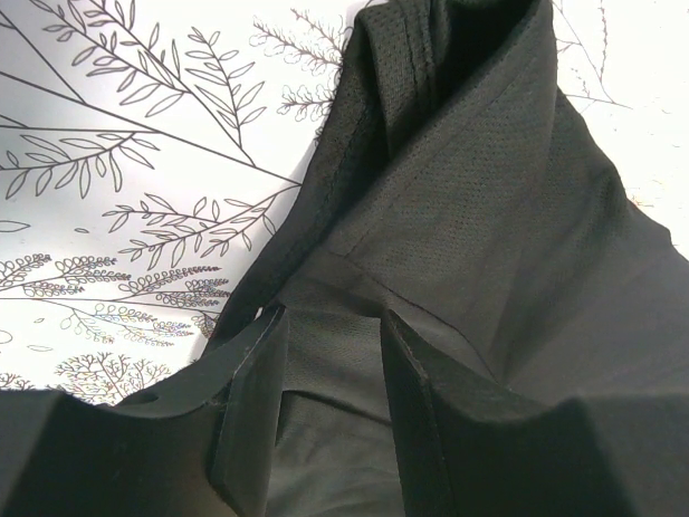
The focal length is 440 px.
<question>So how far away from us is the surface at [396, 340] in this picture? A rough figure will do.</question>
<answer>around 11 centimetres</answer>
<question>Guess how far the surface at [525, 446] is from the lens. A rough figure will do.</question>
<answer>around 4 centimetres</answer>
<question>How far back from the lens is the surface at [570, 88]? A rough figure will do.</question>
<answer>around 13 centimetres</answer>
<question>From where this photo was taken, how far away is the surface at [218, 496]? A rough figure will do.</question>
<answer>around 7 centimetres</answer>
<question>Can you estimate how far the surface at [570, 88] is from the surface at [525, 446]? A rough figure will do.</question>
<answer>around 12 centimetres</answer>
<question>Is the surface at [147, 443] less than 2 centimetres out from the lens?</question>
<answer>no</answer>
